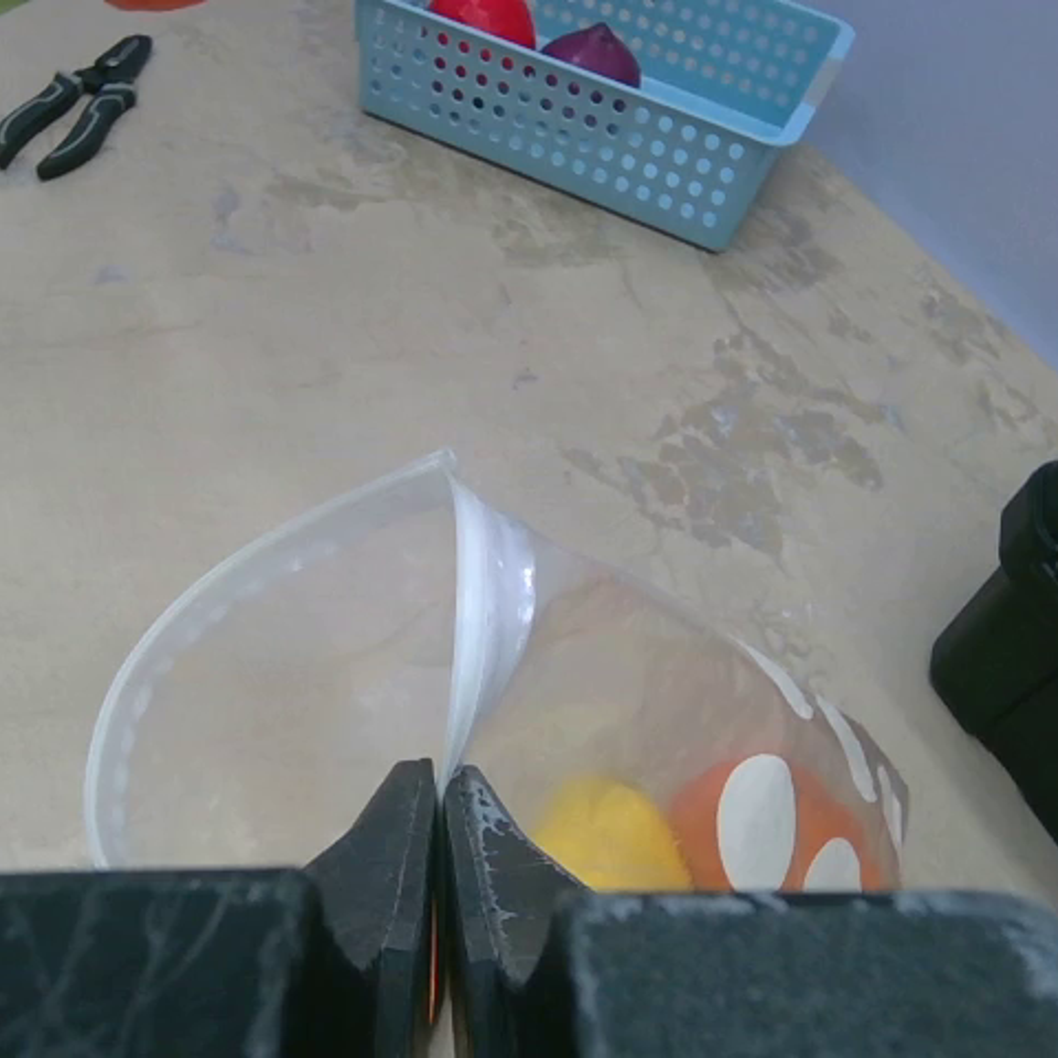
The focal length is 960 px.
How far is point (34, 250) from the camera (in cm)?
52.5
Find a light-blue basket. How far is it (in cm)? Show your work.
Position in the image: (662, 148)
Opposite edges: (400, 125), (807, 125)
Span in the image = 807 - 400 = 407 px
Real span ≈ 26.1 cm
Distance from the camera = focal length × real span / span in the image = 960 × 26.1 / 407 = 61.6 cm
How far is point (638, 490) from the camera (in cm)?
47.6
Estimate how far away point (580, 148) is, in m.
0.60
